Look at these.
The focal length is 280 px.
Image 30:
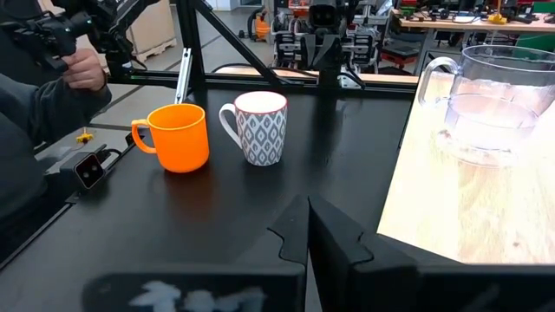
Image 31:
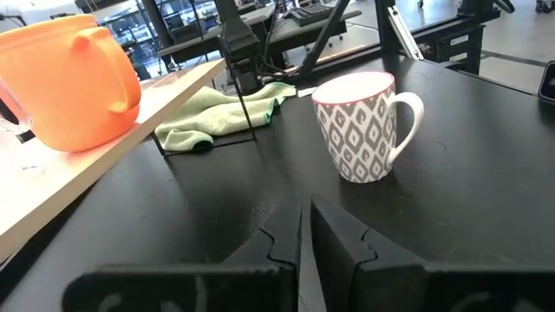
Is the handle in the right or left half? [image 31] right
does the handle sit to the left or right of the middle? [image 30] left
